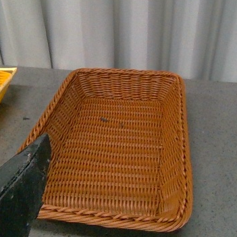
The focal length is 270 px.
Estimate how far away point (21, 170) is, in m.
0.077
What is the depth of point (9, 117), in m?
0.560
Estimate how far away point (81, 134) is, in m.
0.495
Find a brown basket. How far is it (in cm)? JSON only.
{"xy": [177, 185], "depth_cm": 35.4}
